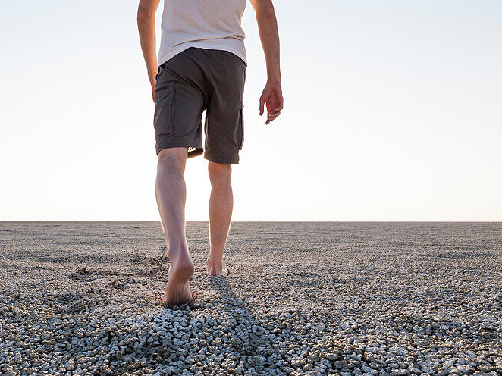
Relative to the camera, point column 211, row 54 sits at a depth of 232 cm.
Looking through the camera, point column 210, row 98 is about 243 cm away.
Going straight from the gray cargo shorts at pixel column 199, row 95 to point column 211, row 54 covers 18 cm.
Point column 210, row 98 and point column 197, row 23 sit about 32 cm from each other.
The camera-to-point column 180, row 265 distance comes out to 205 cm.
